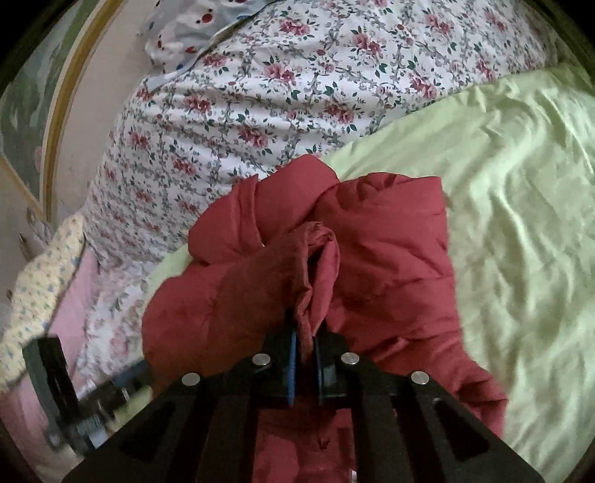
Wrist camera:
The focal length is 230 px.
Based on this photo, what's the distance between point (144,227) and point (384,200)? Answer in cm. Round it. 58 cm
Based on this photo, what's the distance between point (404,197) and point (438,103)? Answer in cm. Round it. 25 cm
Based on this photo, what's the distance between point (276,311) and point (350,172)? Answer in cm. Round it. 26 cm
